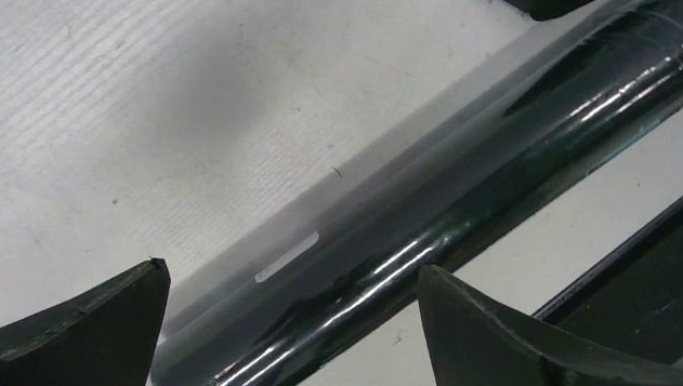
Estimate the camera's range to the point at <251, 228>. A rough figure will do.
11 inches

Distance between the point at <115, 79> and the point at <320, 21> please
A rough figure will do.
4 inches

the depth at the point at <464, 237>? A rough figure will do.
10 inches

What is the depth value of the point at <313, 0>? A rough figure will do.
10 inches

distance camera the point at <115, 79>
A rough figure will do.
9 inches

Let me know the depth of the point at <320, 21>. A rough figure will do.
10 inches

